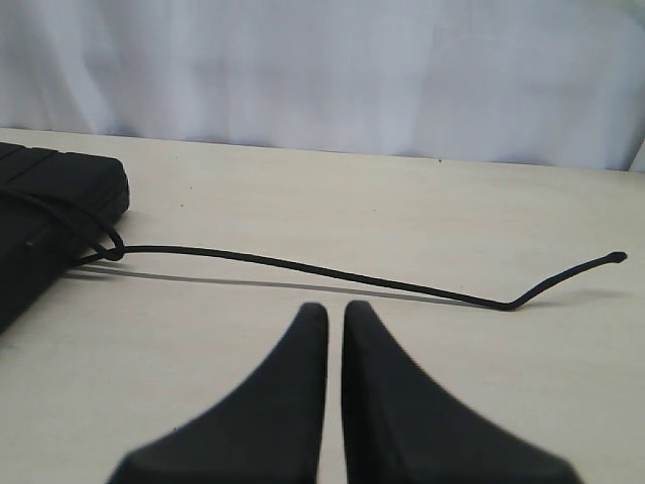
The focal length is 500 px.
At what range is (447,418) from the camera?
6.8cm

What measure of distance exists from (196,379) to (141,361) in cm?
4.5

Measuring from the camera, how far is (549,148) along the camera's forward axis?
2.263 feet

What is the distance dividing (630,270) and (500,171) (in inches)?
9.20

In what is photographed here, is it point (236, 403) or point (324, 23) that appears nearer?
point (236, 403)

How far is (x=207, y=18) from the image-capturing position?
63.9 cm

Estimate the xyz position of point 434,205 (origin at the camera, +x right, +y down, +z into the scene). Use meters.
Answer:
(0.136, -0.019, 0.598)

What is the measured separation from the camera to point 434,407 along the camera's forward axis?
7.1cm

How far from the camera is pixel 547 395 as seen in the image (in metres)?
0.357

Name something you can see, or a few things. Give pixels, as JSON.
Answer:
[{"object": "knob", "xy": [618, 257]}]

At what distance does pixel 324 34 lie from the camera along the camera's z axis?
63.3 centimetres

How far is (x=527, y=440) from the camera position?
12.79 inches

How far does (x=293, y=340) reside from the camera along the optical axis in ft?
0.308

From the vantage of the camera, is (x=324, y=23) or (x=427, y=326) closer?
(x=427, y=326)

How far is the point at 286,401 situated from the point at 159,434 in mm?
283

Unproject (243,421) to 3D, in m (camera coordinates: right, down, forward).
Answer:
(-0.010, 0.026, 0.065)

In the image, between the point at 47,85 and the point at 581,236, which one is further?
the point at 47,85

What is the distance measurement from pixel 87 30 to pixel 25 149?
0.231 meters
